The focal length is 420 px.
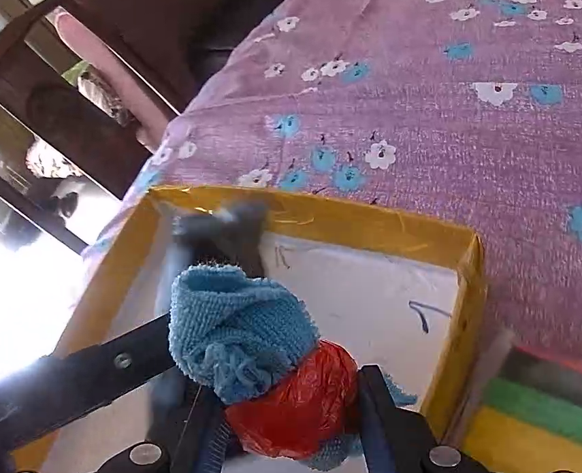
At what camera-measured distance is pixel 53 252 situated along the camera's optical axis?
7.255ft

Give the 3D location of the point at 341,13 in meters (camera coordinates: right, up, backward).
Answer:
(0.052, 0.235, -0.394)

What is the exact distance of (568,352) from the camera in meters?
0.142

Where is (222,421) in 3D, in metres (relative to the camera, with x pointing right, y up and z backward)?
(-0.017, -0.045, -0.093)

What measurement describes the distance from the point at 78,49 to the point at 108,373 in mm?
1362

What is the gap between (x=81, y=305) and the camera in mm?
258

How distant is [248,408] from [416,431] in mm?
40

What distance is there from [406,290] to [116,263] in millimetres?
195

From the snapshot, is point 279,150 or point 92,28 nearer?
point 279,150

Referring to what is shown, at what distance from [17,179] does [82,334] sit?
9.860 feet

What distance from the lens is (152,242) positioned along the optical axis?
0.292 m

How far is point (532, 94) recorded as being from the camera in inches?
8.54

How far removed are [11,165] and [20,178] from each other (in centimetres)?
12.6

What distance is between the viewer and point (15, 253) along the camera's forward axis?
8.456ft

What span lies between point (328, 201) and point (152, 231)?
0.152 metres

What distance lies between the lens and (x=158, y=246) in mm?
293

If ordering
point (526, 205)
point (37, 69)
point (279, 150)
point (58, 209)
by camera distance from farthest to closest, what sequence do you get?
point (58, 209)
point (37, 69)
point (279, 150)
point (526, 205)

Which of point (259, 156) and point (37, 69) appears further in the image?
point (37, 69)

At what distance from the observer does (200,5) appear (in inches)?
48.99

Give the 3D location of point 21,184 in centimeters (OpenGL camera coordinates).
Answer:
(-196.6, 41.3, -259.3)

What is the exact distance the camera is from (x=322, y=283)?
22.0 cm

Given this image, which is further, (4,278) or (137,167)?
(4,278)

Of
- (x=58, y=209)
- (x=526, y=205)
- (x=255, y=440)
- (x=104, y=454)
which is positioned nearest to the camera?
(x=255, y=440)
